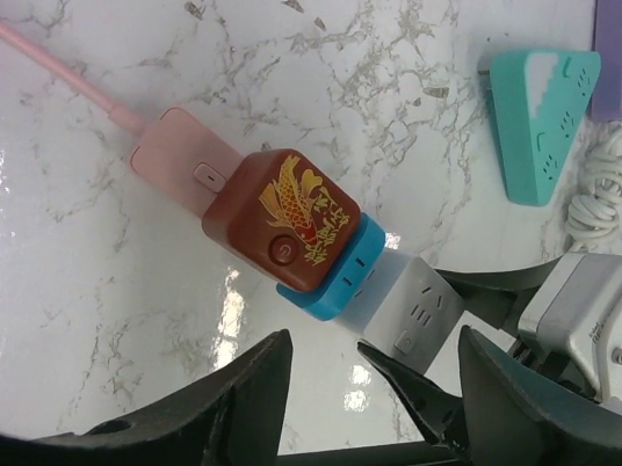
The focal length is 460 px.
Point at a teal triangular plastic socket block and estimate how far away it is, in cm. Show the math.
Location: (542, 87)
Edges: (536, 206), (546, 48)
Size in pixels = √((546 - 536)² + (206 - 48)²) = 158 px
True size ≈ 12.5 cm
Depth = focal length · true size / size in pixels = 460 · 12.5 / 158 = 36.4 cm
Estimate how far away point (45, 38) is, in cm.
22.3
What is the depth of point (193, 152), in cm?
24.3
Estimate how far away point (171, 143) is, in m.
0.236
